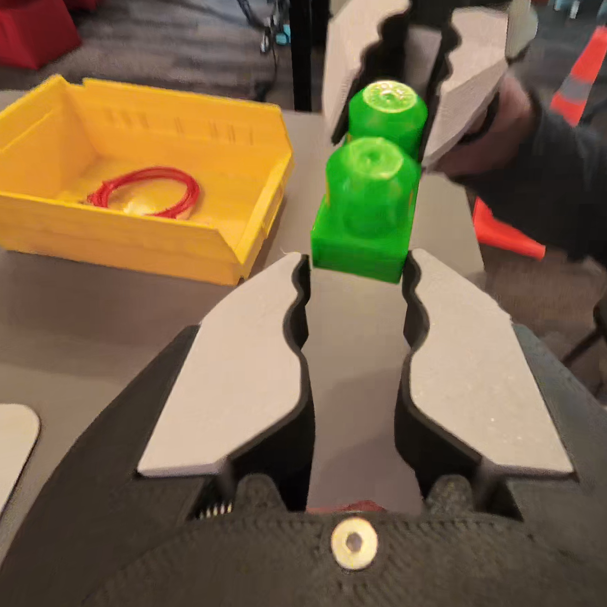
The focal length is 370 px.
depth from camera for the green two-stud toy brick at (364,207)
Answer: Approx. 0.102 m
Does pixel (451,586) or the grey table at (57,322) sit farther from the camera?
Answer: The grey table at (57,322)
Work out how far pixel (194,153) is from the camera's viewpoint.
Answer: Approx. 0.525 m
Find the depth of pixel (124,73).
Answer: Approx. 2.223 m
